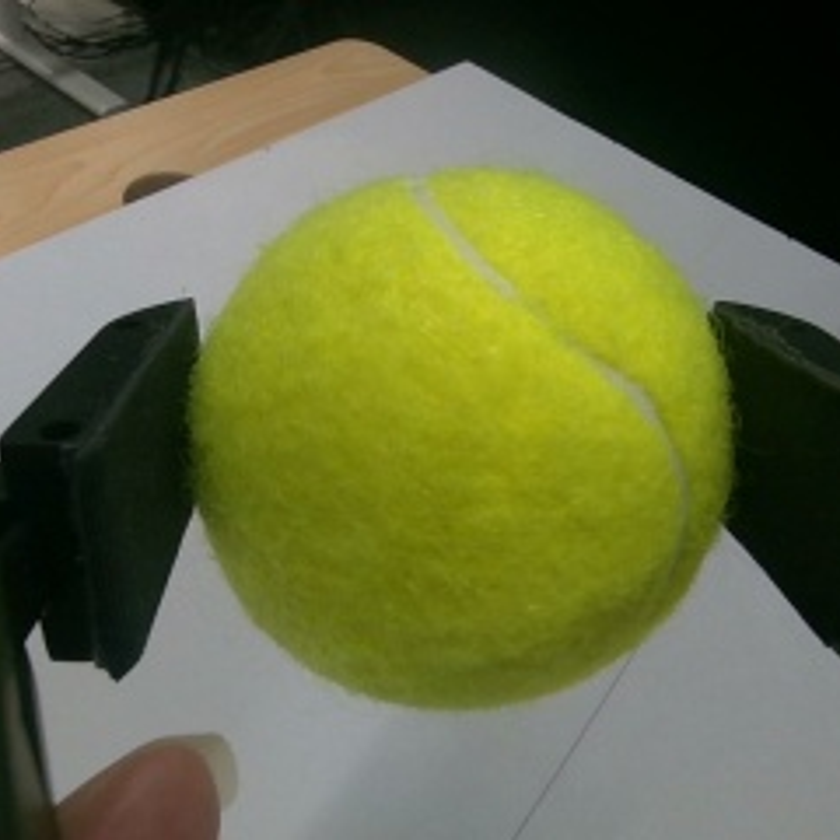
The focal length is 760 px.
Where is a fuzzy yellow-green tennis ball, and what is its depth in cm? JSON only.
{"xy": [460, 428], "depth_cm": 6.4}
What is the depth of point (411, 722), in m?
0.229
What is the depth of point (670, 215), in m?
0.455
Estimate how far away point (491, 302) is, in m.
0.065
